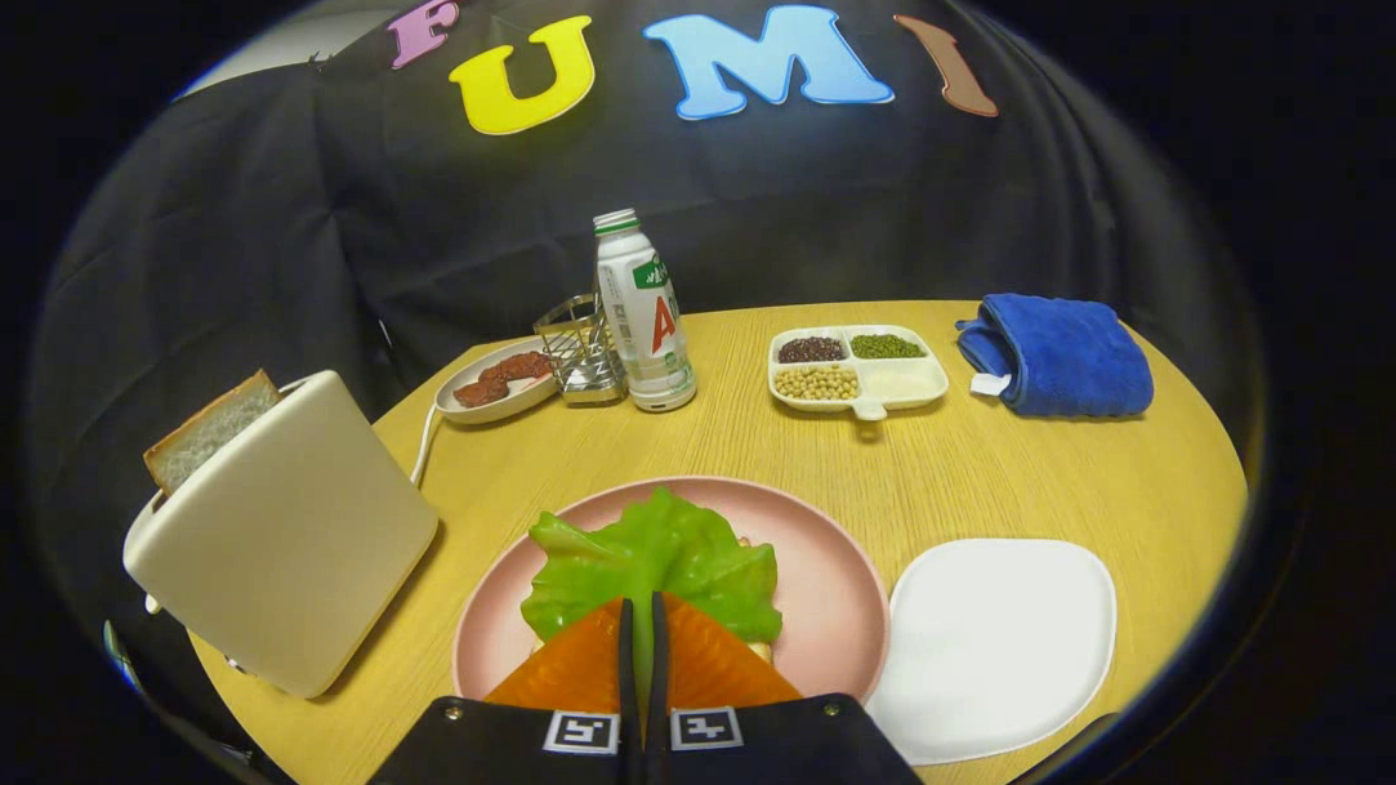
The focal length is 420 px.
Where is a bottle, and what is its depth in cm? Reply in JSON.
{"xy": [645, 312], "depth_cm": 33.9}
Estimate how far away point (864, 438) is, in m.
0.28
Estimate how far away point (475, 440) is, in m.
0.45
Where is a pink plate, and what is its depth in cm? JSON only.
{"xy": [828, 558], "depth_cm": 18.6}
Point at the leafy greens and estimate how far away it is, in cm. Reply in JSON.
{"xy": [654, 558], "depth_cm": 15.6}
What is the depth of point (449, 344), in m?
0.92
